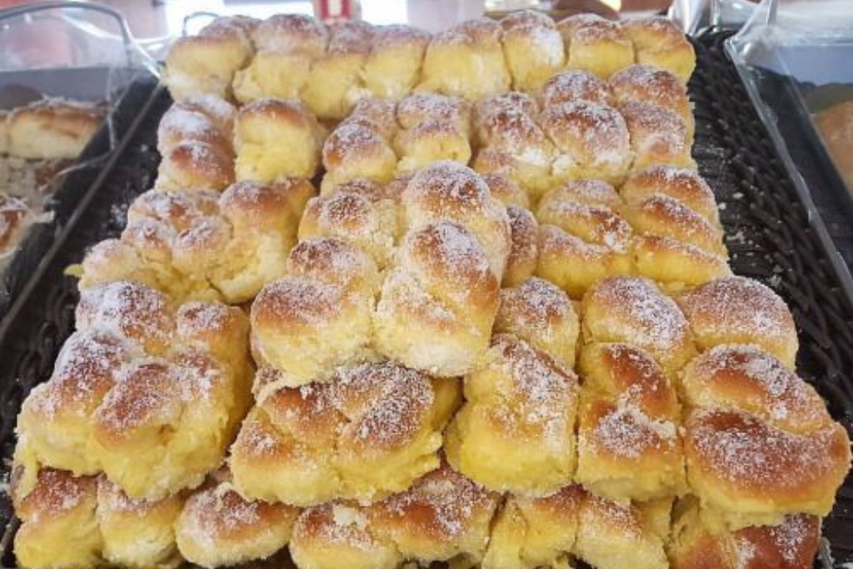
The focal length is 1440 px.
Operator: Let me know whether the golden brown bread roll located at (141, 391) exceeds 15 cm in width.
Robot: No.
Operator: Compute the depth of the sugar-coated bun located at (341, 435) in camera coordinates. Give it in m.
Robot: 0.687
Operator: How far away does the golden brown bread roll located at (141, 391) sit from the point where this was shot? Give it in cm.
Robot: 69.6
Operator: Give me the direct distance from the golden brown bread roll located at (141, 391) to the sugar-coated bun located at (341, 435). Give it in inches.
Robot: 3.9
